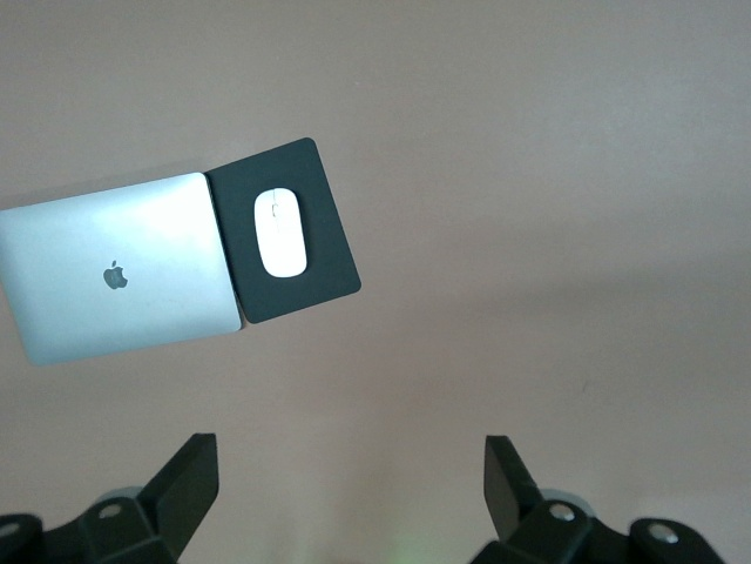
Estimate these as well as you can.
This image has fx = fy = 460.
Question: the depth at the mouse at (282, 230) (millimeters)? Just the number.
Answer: 575

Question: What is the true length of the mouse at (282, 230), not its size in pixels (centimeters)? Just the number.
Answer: 11.0

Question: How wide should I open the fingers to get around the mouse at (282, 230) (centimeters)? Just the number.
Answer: 5.7

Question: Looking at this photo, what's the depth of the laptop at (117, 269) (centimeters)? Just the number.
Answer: 59.2

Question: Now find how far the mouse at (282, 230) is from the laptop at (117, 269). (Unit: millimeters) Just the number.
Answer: 226

